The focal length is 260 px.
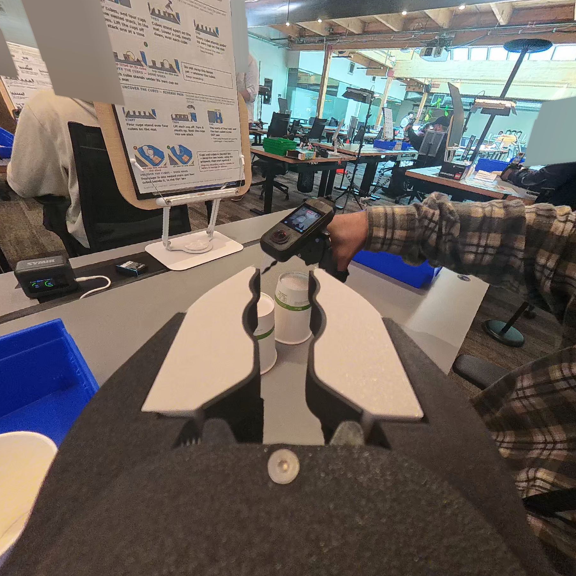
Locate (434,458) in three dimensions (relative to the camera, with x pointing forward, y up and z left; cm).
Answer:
(5.4, -3.6, -3.1)

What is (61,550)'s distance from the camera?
0.126 feet

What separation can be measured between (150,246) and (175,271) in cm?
14.7

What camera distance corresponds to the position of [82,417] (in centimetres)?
6.0

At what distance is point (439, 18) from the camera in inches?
199.24

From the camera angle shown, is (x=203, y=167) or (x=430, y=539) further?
(x=203, y=167)

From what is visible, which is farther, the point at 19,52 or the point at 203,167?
the point at 19,52

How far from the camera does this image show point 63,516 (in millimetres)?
45

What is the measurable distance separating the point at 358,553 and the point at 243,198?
3.89m

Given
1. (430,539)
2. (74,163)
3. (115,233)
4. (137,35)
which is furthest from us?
(115,233)

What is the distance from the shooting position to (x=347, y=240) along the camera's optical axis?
390 millimetres

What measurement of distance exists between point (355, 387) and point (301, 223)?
11.35 inches

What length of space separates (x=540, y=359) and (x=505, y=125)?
6214 millimetres

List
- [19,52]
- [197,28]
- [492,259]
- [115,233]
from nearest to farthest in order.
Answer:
[492,259] → [197,28] → [115,233] → [19,52]

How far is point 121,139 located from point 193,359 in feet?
1.81

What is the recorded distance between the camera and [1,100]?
2.29m

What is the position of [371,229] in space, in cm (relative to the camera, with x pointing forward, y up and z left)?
(39.2, 9.0, -12.6)

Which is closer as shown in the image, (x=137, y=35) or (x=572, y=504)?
(x=572, y=504)

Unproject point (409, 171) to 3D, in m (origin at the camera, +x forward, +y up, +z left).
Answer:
(1.808, 0.815, -0.851)

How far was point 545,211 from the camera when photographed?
0.36m

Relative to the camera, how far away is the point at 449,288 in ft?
2.32

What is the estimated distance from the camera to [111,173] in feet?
3.27

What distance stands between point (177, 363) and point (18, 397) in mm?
391
